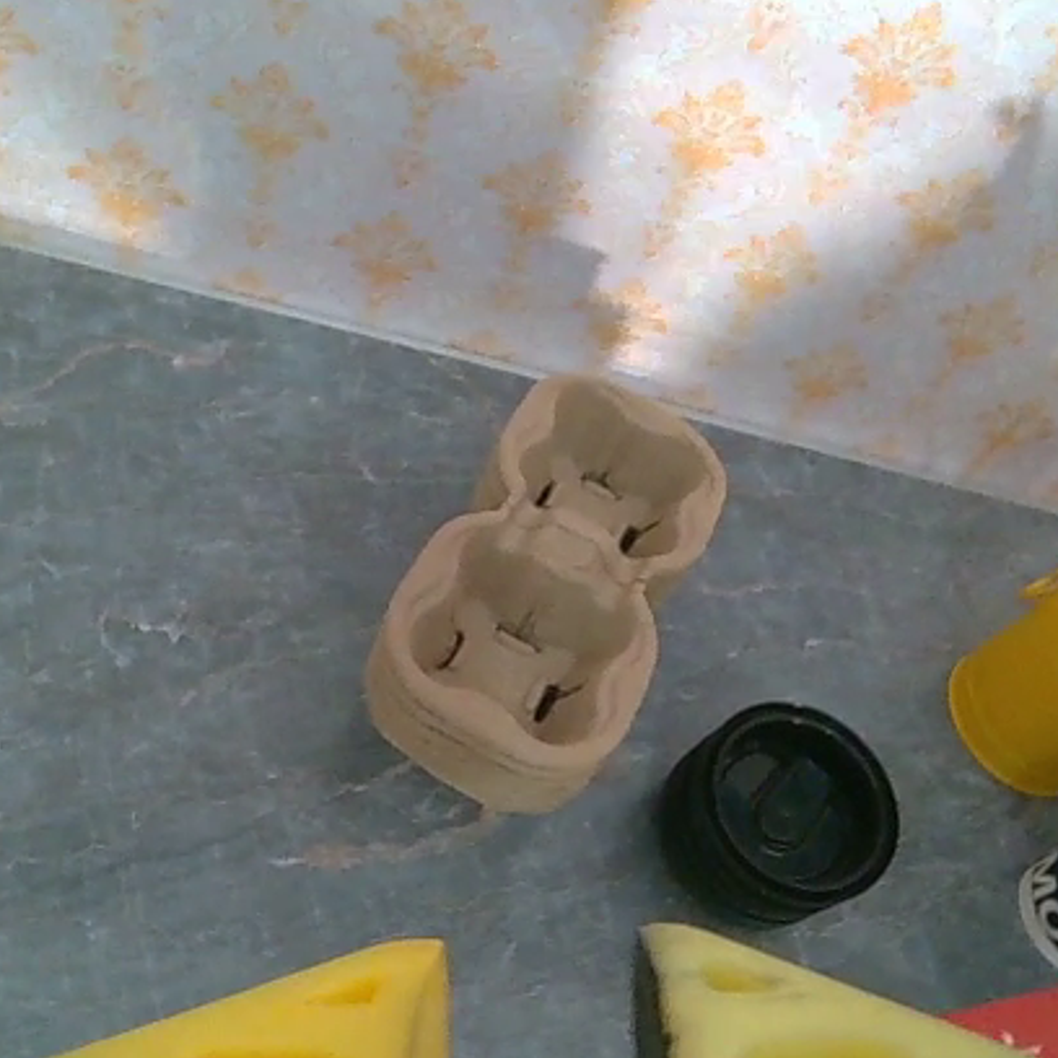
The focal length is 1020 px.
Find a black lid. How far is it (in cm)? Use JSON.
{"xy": [776, 812], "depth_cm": 44.6}
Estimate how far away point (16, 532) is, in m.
0.460
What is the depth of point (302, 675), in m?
0.467
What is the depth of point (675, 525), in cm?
47.8
